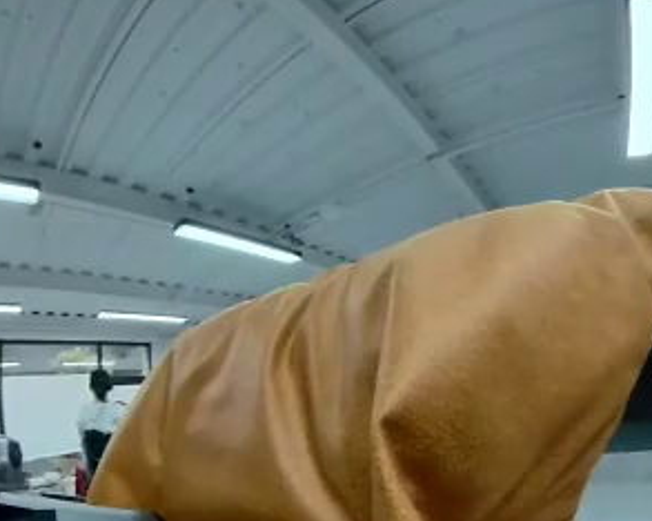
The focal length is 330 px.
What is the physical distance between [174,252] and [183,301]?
1259 millimetres

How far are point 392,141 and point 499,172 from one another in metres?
0.99

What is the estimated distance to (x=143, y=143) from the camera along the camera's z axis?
2268mm

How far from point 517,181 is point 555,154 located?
1.434ft

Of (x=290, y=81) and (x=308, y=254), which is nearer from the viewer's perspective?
(x=290, y=81)

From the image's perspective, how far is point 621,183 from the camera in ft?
8.37

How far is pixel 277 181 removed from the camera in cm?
282.2

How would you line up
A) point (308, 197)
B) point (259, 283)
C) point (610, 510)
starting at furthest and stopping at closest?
point (259, 283) > point (308, 197) > point (610, 510)

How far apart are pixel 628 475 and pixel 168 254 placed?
5250 mm

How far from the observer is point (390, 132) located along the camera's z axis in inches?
92.38

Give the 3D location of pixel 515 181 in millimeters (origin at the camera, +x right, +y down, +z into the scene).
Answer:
(1599, -787, 2775)

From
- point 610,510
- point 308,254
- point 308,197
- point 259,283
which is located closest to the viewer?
point 610,510

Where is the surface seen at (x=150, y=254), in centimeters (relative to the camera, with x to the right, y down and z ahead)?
(-186.3, -13.2, 368.2)

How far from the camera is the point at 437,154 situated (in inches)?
87.90

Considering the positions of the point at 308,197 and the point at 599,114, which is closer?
the point at 599,114

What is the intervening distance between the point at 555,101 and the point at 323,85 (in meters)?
1.43

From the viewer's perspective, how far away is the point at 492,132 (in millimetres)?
2267

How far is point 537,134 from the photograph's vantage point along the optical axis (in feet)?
7.28

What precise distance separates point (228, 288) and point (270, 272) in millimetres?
792

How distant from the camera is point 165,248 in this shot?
3625 millimetres

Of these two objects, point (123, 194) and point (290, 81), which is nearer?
point (290, 81)

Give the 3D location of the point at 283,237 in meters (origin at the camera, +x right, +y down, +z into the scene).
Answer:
(-0.432, -0.242, 3.656)

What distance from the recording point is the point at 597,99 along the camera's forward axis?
1.80m
